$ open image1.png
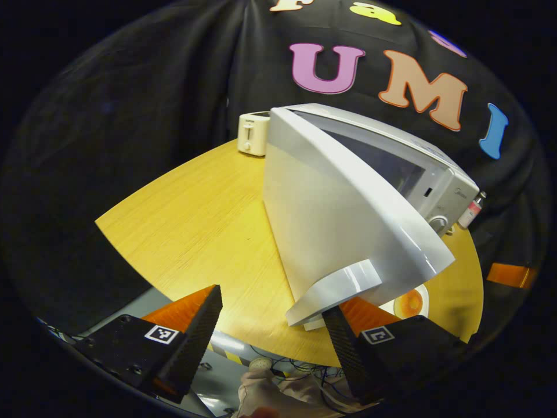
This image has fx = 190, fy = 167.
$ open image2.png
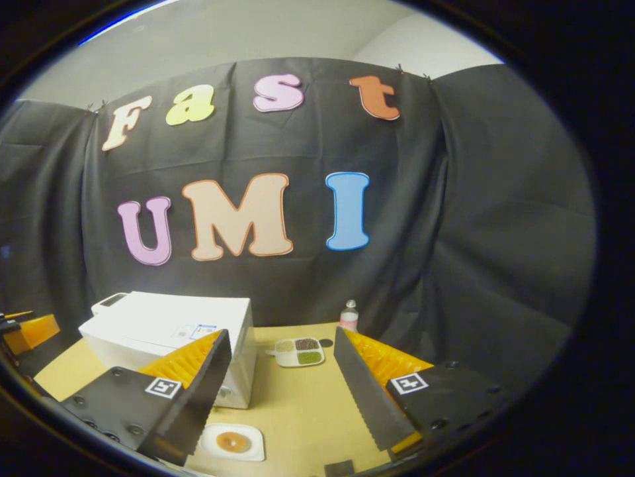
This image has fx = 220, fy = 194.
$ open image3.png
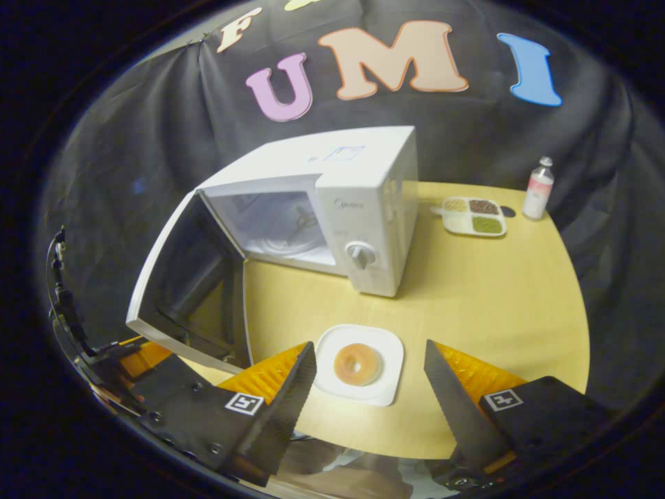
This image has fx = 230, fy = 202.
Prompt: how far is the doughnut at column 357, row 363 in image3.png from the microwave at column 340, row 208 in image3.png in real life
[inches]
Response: roughly 9.6 inches

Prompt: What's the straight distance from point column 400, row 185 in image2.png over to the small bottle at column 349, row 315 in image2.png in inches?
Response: roughly 21.7 inches

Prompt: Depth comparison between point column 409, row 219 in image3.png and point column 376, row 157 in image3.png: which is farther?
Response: point column 409, row 219 in image3.png

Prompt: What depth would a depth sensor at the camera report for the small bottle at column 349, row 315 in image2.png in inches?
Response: roughly 24.5 inches

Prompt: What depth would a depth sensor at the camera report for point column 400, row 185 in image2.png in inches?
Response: roughly 29.2 inches

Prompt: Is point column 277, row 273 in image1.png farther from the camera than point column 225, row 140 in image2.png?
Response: no

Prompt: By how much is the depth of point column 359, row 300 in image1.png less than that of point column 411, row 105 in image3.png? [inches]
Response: 13.3 inches

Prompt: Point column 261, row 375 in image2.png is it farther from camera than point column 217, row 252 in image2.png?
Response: no

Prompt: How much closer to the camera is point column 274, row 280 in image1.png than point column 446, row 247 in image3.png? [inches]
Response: 5.0 inches

